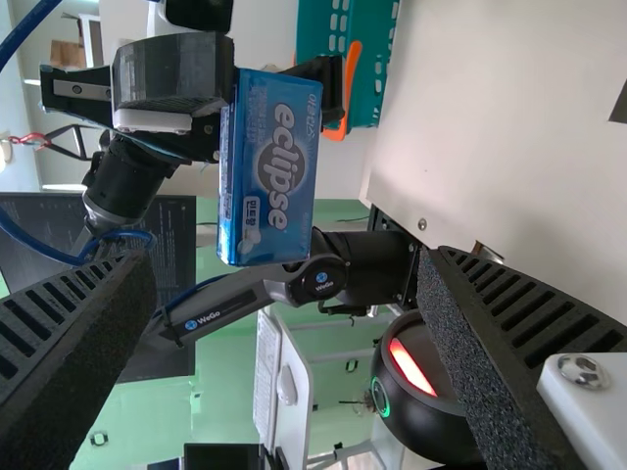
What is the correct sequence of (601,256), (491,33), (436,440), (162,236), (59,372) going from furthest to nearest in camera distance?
(162,236), (491,33), (601,256), (436,440), (59,372)

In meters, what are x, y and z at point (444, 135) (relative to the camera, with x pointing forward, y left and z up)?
(0.407, -0.138, 0.105)

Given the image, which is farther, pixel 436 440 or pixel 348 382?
pixel 348 382

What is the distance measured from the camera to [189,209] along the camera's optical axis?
0.76 metres

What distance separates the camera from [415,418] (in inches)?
8.72

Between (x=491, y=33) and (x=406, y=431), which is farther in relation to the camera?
(x=491, y=33)

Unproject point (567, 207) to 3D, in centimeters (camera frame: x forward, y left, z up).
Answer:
(28.0, -18.6, 2.0)

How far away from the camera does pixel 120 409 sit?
1421mm

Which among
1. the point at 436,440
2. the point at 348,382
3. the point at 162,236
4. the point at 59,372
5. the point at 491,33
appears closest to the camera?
the point at 59,372

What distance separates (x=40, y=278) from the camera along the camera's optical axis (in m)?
0.75

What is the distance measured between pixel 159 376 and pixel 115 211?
2.754ft

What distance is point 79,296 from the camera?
8.9 centimetres

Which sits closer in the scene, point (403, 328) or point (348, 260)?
point (403, 328)

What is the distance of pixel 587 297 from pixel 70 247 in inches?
31.63

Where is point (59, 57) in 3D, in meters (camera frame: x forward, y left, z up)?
(3.257, 2.183, 1.519)

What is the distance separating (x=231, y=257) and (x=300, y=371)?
816 mm

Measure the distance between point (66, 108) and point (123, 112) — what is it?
0.05 meters

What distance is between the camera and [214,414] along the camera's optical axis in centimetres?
155.2

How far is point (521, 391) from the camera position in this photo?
0.06 meters

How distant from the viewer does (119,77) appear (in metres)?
0.16

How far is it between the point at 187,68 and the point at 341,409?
154.7cm

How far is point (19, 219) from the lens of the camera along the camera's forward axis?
67.7 centimetres

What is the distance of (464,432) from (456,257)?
0.16 metres
